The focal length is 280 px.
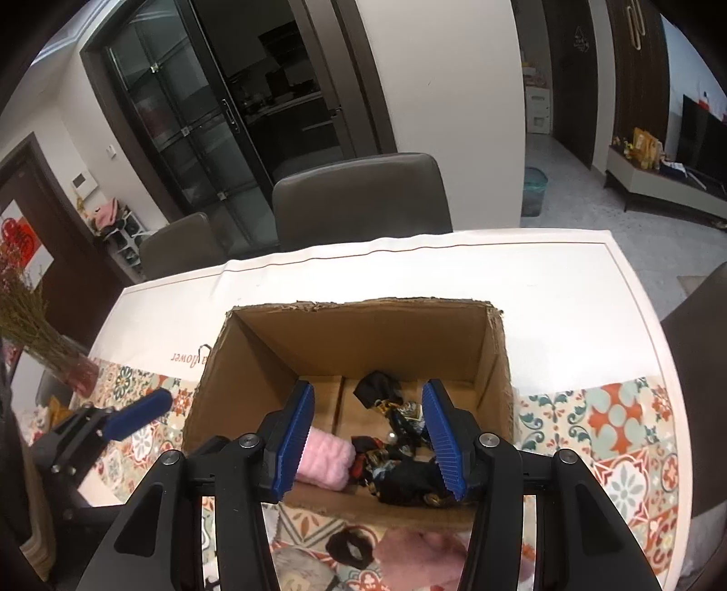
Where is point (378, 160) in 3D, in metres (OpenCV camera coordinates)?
(0.021, -0.302, 0.495)

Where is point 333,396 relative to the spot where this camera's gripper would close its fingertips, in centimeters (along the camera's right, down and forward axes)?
(-4.2, 6.2, 19.1)

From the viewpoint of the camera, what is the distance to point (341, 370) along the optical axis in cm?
31.7

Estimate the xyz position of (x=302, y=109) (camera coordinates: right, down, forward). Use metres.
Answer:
(-0.731, -2.280, 2.476)

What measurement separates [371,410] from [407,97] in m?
1.162

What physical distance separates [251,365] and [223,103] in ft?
4.757

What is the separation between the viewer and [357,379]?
0.332 metres

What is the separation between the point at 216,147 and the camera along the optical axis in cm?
122.6

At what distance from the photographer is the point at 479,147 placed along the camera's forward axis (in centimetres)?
102.0

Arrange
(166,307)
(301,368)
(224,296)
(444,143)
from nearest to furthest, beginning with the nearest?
(301,368)
(224,296)
(166,307)
(444,143)

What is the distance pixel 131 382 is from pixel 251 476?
0.647 metres

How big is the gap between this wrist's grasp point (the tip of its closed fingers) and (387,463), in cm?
11.4

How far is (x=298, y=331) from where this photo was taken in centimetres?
25.7

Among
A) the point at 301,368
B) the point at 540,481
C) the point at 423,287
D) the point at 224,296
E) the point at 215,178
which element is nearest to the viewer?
the point at 540,481

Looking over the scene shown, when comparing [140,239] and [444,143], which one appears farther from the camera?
[140,239]

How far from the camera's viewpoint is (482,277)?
39.2 centimetres

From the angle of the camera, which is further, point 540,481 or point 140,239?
point 140,239

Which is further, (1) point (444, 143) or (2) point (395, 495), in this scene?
(1) point (444, 143)

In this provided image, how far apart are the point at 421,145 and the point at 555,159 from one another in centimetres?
190.2

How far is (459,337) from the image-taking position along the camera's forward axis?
0.729ft

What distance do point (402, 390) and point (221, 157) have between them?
1652 mm

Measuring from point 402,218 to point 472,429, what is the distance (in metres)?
0.499

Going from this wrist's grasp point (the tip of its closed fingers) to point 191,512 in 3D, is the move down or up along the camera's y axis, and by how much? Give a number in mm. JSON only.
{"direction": "down", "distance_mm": 25}

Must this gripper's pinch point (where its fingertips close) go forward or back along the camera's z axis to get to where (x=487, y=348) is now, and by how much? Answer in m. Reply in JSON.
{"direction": "forward", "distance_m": 0.074}

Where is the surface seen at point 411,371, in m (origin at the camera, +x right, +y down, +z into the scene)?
(0.046, 0.062, 0.290)

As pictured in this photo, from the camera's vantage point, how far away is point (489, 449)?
74 mm

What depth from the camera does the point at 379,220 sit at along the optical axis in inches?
21.34
